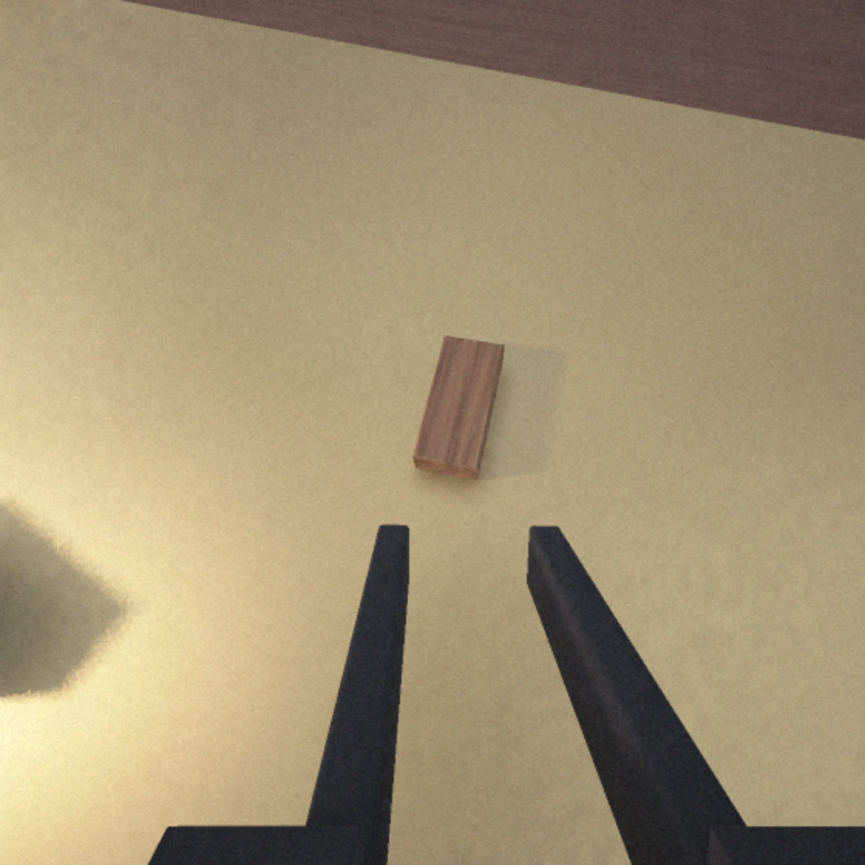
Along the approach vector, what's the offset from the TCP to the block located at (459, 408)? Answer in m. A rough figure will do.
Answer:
0.12 m
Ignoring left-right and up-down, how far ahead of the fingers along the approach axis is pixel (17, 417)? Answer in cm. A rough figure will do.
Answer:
15 cm
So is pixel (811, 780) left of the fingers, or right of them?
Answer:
right
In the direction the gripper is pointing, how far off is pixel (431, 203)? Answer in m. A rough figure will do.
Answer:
0.22 m
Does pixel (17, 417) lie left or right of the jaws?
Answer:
left
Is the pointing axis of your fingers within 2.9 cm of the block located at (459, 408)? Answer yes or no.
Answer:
yes
